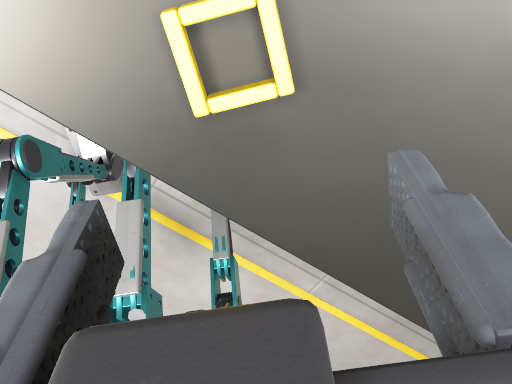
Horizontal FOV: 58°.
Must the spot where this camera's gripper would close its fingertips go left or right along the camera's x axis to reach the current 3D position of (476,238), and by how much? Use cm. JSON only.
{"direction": "right", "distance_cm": 5.3}

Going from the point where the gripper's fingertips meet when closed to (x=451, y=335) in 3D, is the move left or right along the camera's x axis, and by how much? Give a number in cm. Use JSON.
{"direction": "right", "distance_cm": 4.9}

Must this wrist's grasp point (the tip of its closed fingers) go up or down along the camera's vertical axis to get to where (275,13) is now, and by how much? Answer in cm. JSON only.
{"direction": "up", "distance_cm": 9.3}

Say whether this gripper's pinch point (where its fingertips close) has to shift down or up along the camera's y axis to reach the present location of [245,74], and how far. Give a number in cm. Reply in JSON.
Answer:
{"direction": "up", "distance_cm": 6.9}

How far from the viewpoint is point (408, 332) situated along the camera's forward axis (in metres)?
1.589

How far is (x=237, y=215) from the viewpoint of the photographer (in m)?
0.297

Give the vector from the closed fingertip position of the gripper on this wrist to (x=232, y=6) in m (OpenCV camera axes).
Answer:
(-0.008, -0.095, 0.065)

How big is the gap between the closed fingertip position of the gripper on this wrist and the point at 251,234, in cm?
121.2

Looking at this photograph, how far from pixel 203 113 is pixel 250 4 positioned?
0.199 feet

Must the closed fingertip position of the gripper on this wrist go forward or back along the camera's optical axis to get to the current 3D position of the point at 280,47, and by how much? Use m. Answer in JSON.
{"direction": "forward", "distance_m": 0.075}

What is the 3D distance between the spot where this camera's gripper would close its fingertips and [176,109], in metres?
0.122

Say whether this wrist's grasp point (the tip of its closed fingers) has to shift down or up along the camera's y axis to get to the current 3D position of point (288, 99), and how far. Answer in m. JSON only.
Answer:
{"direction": "up", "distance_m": 0.058}

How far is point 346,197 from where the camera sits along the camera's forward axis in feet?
0.957

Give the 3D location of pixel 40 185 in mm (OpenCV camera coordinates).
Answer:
(-586, -18, 1266)

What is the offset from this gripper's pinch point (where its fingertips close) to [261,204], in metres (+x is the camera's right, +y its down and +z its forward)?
(0.006, 0.002, 0.135)

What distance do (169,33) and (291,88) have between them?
0.067 m

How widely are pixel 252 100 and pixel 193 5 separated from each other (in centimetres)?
5.5

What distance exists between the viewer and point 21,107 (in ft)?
3.778

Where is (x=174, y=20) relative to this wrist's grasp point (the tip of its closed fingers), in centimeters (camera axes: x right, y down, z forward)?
(-3.7, -9.0, 6.8)

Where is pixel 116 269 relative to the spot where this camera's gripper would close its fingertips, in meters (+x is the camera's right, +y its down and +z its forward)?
(-0.045, 0.020, 0.001)
